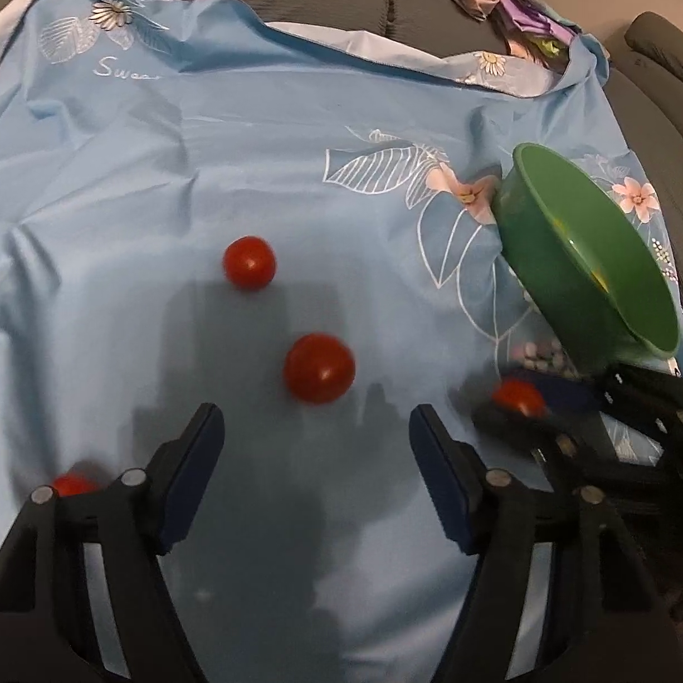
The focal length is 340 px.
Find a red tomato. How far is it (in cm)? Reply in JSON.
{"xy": [319, 364], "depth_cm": 14.0}
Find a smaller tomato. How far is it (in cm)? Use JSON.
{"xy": [517, 395], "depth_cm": 14.0}
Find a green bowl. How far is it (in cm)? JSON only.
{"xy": [572, 249], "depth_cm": 14.7}
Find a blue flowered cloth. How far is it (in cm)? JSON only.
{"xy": [59, 317], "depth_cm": 14.0}
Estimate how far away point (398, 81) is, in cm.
40.7
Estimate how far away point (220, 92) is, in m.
0.281
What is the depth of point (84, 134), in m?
0.196
